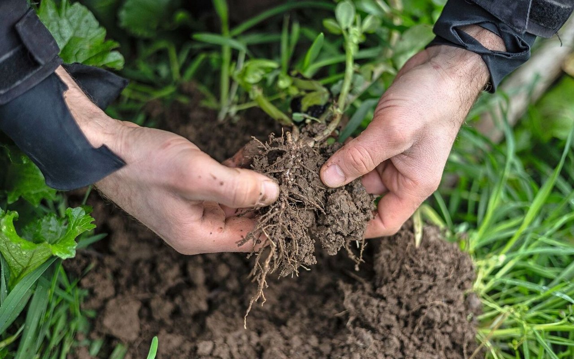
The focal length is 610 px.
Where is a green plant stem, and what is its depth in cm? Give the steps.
Location: (343, 92)
Edge pixels: (320, 142), (346, 34)
Apparent span = sqrt((346 - 320)^2 + (142 - 34)^2) = 111 px
Actual span ≈ 8.4 cm
Depth = focal length * actual span / apparent span = 610 * 8.4 / 111 = 46.2 cm
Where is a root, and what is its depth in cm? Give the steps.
Location: (303, 209)
Edge pixels: (246, 325), (317, 125)
Apparent span = sqrt((317 - 246)^2 + (325 - 125)^2) = 212 px
Actual span ≈ 13.9 cm
Depth = focal length * actual span / apparent span = 610 * 13.9 / 212 = 40.0 cm
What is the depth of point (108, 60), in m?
0.46
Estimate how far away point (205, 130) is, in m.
0.53
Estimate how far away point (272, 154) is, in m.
0.41
